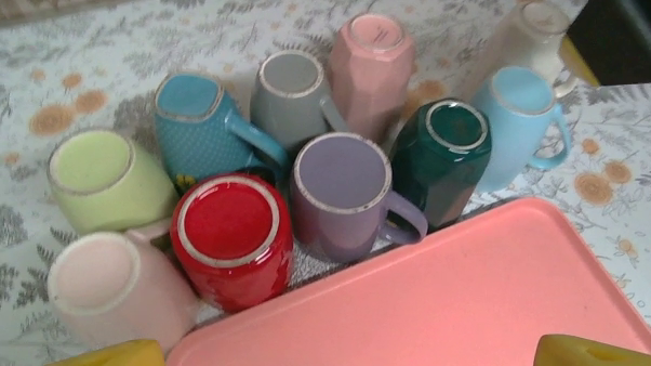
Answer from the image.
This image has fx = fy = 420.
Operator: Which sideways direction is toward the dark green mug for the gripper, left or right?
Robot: Right.
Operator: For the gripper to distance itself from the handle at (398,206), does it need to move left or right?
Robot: Left.
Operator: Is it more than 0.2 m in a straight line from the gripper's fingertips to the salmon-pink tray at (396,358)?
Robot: Yes.
